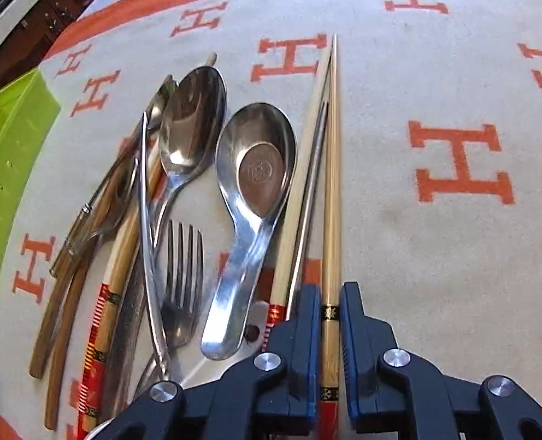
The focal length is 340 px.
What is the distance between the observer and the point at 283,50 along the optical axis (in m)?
0.20

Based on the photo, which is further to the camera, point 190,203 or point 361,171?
point 190,203

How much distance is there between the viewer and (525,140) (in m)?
0.13

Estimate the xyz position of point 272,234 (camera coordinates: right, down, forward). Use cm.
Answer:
(0.1, 0.6, 14.4)

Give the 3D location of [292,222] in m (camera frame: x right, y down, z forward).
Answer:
(0.009, 0.001, 0.141)

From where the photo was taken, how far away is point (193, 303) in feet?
0.47

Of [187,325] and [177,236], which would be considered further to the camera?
[177,236]

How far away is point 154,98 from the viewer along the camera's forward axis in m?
0.20

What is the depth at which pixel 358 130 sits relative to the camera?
15.7 cm

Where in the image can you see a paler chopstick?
(307, 145)

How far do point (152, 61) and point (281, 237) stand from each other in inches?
7.68

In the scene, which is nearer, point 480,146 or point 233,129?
point 480,146

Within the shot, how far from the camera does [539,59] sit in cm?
14.4

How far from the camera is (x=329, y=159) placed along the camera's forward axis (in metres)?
0.15

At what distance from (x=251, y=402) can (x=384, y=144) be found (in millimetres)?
127

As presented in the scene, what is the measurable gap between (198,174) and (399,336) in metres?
0.12

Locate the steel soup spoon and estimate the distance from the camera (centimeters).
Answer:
[251, 189], 15.2 centimeters

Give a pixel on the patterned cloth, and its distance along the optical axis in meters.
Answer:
(530, 84), 0.139 meters

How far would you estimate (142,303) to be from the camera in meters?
0.15

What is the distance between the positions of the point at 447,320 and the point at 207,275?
0.10 metres

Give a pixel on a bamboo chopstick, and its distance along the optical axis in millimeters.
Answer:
(331, 177), 145 millimeters
